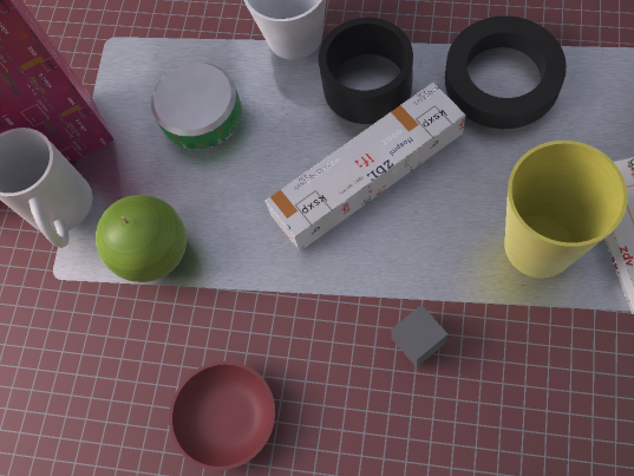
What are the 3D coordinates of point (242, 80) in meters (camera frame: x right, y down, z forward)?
(-0.077, -0.163, 0.744)

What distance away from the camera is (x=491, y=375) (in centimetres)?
60.3

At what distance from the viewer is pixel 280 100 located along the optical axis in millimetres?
730

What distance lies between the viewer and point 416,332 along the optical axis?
590 mm

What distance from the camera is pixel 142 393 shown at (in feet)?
2.069

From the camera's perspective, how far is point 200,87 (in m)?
0.704

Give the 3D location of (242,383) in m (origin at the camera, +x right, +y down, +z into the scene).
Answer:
(-0.065, 0.128, 0.617)

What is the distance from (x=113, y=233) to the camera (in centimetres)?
61.3

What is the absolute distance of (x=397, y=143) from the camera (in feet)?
2.153

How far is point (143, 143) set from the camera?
0.728 metres

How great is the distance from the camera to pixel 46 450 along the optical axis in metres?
0.621
